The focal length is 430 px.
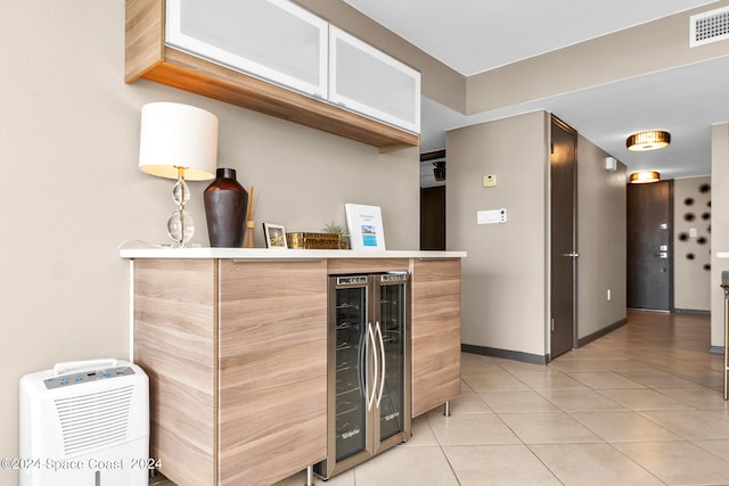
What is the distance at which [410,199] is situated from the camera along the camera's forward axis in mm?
3344

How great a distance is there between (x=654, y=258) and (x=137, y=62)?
8193 mm

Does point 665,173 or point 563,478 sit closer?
point 563,478

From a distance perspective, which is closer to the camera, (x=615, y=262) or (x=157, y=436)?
(x=157, y=436)

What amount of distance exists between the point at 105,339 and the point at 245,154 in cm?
108

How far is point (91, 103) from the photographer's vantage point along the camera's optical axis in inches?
68.8

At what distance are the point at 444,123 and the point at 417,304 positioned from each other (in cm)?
248

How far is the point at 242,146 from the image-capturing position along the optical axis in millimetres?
2213

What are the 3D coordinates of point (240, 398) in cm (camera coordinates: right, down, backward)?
(-43, 54, -147)

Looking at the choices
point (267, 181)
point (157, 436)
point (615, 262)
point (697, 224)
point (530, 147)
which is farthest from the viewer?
point (697, 224)

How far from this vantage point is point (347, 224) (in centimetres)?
275

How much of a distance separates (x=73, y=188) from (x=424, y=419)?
2151mm

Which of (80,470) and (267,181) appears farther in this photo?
(267,181)

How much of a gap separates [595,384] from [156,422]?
3048mm

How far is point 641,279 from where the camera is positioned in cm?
746

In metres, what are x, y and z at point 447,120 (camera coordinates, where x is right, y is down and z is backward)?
(0.79, -1.18, -4.09)

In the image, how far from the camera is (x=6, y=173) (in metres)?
1.54

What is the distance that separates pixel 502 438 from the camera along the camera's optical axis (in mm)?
2285

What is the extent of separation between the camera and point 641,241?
7480mm

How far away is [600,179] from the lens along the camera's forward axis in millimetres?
5223

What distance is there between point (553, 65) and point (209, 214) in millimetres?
3014

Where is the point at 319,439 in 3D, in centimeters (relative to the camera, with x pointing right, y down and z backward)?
(-19, 81, -176)

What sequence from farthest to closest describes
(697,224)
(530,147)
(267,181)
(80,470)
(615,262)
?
1. (697,224)
2. (615,262)
3. (530,147)
4. (267,181)
5. (80,470)
